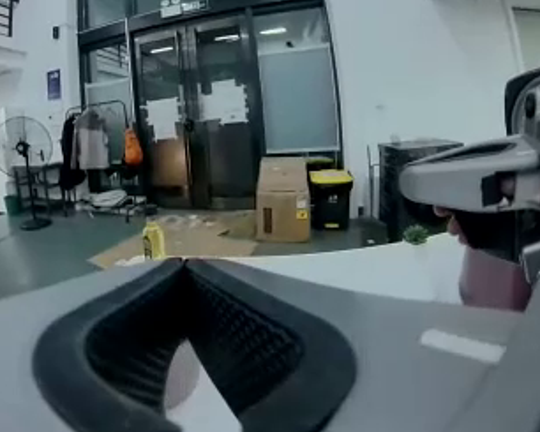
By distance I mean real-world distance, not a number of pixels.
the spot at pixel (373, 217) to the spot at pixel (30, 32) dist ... 16 feet
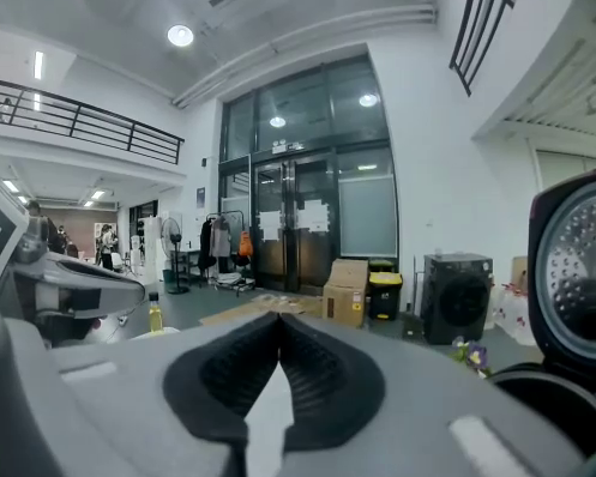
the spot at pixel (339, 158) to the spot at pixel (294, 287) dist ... 8 feet
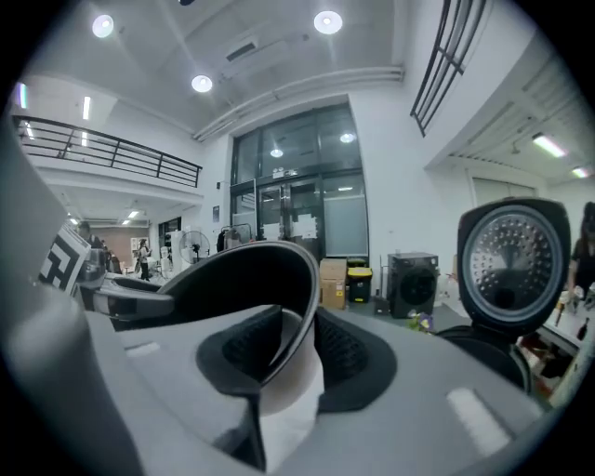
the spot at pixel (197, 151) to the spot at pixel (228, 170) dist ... 5 feet
